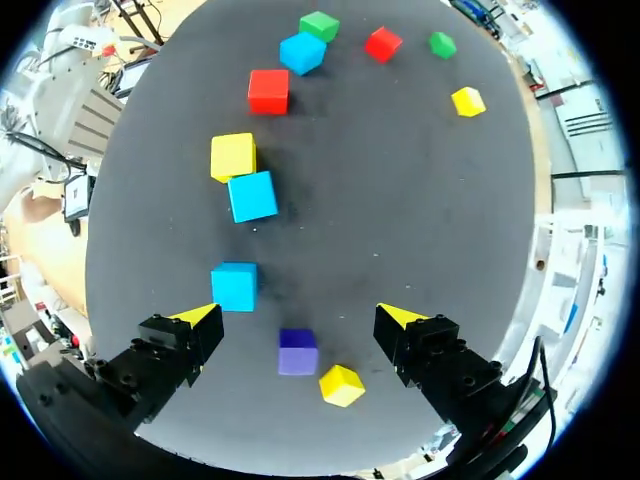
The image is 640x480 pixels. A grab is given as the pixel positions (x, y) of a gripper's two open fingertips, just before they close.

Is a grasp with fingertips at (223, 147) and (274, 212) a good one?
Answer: No

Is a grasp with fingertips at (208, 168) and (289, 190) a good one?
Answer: Yes

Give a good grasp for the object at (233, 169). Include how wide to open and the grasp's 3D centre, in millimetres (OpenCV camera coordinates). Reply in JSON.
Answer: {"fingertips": [[213, 198], [279, 164]], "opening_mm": 59, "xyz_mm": [-47, -41, 157]}

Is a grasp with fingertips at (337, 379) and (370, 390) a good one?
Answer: No

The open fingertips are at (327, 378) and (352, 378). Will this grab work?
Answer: No

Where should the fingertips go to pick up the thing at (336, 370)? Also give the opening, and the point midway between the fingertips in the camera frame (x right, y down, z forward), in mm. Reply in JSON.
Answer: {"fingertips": [[324, 404], [355, 352]], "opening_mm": 82, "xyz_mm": [34, 154, 178]}

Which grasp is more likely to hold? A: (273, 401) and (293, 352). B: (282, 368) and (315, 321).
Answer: B

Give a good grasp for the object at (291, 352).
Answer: [[266, 344], [324, 346]]

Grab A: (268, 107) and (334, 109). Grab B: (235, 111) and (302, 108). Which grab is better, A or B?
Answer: B

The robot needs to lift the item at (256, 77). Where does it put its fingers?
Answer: [[239, 98], [299, 97]]

